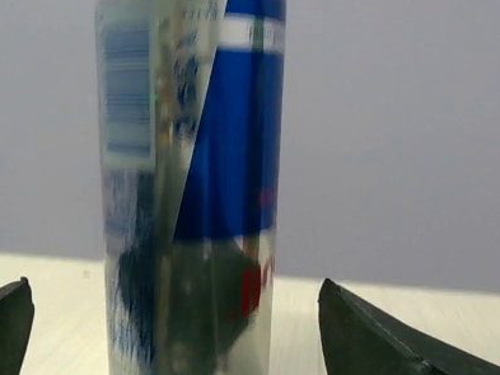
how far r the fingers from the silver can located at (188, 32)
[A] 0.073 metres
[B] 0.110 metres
[A] 0.073 metres
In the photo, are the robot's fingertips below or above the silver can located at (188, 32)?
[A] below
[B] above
[A] below
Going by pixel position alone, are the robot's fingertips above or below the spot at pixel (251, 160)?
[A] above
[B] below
[B] below
